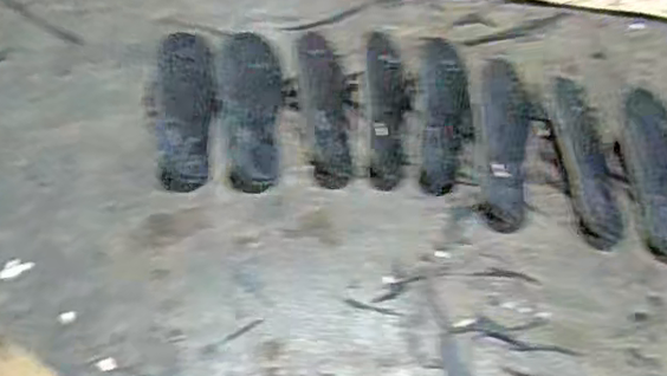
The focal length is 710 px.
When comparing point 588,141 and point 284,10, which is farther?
point 284,10

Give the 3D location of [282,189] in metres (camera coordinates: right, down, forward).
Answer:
(-0.060, 0.002, 0.837)

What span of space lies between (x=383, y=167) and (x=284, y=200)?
0.407 feet

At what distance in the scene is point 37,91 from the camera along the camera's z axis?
0.948 m

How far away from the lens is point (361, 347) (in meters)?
0.717

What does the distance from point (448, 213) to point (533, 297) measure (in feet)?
0.450

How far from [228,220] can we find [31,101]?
0.343 m

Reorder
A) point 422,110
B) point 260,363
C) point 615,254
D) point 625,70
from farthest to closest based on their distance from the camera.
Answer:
1. point 625,70
2. point 422,110
3. point 615,254
4. point 260,363

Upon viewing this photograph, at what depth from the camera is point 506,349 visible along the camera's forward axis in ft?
2.315

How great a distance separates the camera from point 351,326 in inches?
28.81

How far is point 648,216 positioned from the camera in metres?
0.799

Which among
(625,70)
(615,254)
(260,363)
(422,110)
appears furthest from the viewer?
(625,70)

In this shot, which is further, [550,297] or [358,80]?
[358,80]

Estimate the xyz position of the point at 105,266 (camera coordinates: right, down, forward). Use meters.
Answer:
(-0.249, 0.086, 0.779)

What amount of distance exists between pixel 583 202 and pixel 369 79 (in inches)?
11.62

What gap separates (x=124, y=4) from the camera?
1.064 metres

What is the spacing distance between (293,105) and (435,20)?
0.928ft

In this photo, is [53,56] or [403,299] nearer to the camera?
[403,299]

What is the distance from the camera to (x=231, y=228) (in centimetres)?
80.5

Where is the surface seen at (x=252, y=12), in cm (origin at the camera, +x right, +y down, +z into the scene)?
(-12.1, -26.2, 106.2)

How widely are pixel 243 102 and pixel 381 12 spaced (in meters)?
0.288

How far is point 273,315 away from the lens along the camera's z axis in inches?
29.00

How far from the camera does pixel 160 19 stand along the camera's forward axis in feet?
3.420
